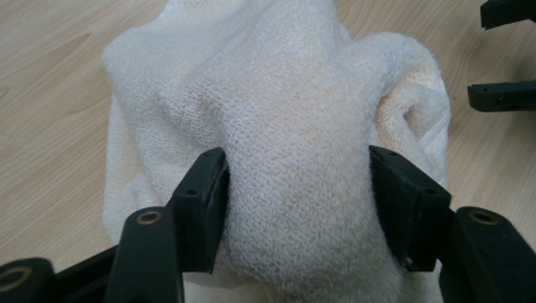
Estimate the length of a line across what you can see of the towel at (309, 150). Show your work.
True size ≈ 20.4 cm
Opposite edges: (107, 150), (443, 151)
Size in pixels = √((443 − 107)² + (151 − 150)²) = 336 px
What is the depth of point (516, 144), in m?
0.228
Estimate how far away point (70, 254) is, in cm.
17.0
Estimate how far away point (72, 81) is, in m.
0.210
